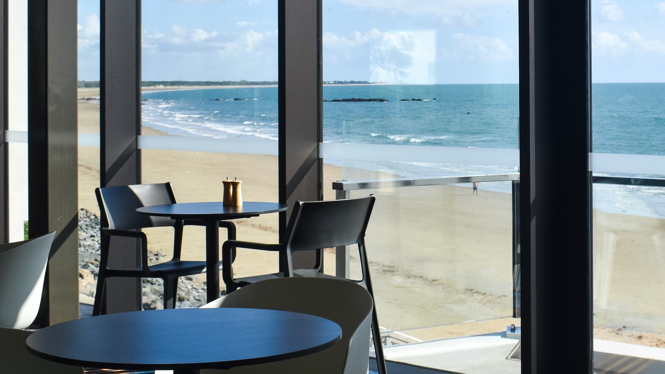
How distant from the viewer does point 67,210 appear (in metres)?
6.13

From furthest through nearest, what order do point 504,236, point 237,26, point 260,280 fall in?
point 237,26, point 504,236, point 260,280

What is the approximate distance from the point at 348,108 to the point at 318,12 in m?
0.56

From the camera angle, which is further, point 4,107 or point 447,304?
point 4,107

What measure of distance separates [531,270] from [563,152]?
564 mm

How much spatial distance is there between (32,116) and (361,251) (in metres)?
2.27

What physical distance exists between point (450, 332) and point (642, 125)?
1640mm

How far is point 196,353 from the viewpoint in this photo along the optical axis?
231 cm

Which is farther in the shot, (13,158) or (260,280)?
(13,158)

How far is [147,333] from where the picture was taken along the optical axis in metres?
2.57

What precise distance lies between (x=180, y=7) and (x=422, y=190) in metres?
2.19

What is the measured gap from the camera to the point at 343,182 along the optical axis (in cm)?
559

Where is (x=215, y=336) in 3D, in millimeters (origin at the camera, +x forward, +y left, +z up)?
(2512, 272, -350)

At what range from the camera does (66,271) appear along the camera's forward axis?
6078mm

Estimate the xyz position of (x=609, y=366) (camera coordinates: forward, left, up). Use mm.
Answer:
(4614, -1262, -820)

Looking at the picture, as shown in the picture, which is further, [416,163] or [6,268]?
[416,163]

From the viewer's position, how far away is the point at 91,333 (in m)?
2.59

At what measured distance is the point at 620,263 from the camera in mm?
4527

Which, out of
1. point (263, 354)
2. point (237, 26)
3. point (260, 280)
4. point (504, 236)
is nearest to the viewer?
point (263, 354)

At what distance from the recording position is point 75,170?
6.03 metres

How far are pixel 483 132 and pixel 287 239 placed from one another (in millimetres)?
1182

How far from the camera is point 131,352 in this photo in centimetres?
234

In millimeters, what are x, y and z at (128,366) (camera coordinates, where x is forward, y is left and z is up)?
(2212, 413, -366)
